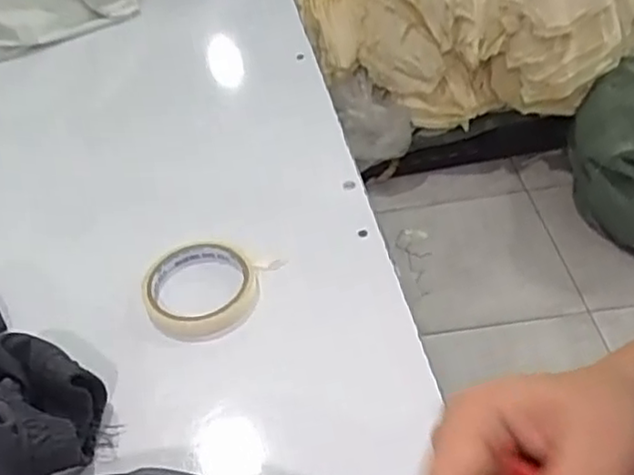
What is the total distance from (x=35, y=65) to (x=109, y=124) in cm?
28.4

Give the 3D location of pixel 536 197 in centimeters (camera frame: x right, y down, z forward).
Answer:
(54.3, -9.8, 171.0)

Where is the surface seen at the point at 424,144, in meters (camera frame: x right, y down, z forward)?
(0.278, -0.241, 1.775)

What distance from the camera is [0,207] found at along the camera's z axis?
4.458 feet

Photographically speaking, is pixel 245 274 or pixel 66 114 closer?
pixel 245 274

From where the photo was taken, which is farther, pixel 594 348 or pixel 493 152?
pixel 493 152

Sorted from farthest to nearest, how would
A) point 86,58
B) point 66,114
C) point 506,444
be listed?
point 66,114 → point 86,58 → point 506,444

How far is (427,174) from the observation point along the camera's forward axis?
5.916 feet

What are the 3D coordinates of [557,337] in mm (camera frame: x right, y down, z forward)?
(485, 202, 1393)

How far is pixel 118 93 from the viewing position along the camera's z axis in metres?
1.17

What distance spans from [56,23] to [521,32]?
104.8cm

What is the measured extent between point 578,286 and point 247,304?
1136mm

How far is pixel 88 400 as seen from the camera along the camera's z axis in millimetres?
462

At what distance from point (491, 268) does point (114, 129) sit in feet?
2.80

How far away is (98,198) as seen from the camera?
1.46 m

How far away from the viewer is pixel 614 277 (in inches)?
58.41

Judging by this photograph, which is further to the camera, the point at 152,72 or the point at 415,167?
the point at 415,167

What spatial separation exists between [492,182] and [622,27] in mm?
459

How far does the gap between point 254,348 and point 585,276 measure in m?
1.17

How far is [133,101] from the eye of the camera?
4.016 feet

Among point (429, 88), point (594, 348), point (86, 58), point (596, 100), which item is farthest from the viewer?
point (429, 88)

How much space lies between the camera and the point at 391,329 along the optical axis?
1.738 feet

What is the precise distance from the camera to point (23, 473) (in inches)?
15.76
